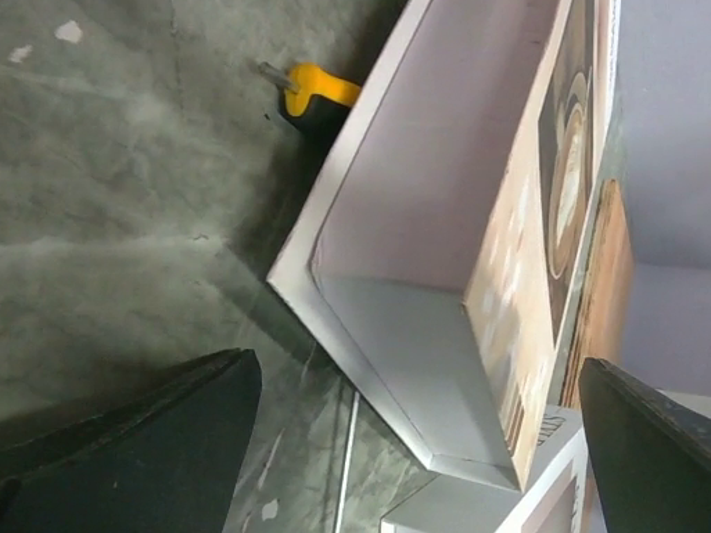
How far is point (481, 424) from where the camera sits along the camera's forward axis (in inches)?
6.68

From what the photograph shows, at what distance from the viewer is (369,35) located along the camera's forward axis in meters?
0.19

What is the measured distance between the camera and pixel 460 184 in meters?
0.13

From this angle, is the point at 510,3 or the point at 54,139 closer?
the point at 54,139

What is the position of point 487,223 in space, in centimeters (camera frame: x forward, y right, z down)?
(11.8, 2.7, -0.9)

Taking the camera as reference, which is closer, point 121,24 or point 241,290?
point 121,24

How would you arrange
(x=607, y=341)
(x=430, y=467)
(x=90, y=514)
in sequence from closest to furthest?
(x=90, y=514) < (x=430, y=467) < (x=607, y=341)

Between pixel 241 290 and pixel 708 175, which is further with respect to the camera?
pixel 708 175

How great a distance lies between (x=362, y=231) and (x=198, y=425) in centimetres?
5.1

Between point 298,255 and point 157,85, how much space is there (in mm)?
44

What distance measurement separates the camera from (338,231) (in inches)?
5.23

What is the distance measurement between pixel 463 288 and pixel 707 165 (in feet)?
2.04

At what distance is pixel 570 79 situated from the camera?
0.589 ft

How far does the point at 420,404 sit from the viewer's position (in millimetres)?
179

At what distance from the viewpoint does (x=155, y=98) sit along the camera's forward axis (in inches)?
5.07

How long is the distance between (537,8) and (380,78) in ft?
0.14

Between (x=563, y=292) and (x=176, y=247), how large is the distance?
159mm

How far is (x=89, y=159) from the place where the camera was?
0.387 ft

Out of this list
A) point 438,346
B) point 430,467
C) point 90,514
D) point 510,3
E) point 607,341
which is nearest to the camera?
point 90,514

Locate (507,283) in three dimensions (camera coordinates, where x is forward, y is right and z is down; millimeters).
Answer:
(141, 37, 4)

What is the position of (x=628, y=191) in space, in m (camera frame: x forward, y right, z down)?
(0.692, 0.331, -0.092)

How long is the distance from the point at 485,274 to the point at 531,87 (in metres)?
0.05

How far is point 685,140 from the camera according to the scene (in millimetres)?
589
